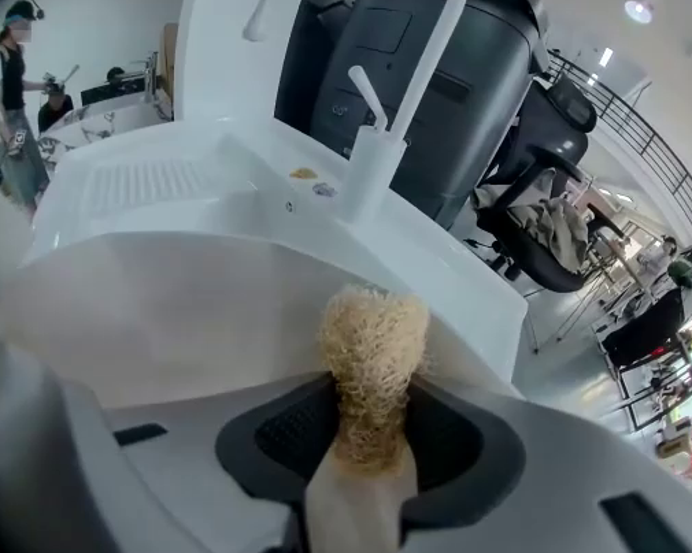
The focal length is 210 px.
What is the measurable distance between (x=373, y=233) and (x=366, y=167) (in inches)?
3.18

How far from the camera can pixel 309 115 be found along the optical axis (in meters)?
0.594

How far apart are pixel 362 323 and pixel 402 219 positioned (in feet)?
0.706

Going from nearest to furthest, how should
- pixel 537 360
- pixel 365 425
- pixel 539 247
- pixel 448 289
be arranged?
pixel 365 425 → pixel 448 289 → pixel 539 247 → pixel 537 360

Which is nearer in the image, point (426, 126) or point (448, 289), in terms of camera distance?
point (448, 289)

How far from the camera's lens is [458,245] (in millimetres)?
252

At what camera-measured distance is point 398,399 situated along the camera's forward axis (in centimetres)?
8.3

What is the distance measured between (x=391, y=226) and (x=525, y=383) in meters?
1.123

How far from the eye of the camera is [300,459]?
69 mm

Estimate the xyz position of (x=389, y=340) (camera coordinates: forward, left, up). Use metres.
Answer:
(0.089, -0.019, -0.029)

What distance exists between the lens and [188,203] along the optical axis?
28.1cm

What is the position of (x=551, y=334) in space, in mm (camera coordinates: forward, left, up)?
(980, -1386, -417)

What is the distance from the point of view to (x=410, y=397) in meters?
0.082

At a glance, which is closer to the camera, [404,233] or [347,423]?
[347,423]

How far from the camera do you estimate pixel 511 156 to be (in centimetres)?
60.1

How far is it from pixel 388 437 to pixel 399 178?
56.2 centimetres

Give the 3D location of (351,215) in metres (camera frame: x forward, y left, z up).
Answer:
(0.255, -0.006, 0.077)

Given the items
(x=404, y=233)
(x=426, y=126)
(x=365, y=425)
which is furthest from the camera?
(x=426, y=126)

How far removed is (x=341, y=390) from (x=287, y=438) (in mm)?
35

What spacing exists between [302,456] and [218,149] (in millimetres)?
530

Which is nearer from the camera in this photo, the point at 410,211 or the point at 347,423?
the point at 347,423

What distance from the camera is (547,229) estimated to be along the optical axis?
605mm

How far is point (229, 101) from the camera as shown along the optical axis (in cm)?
38.0
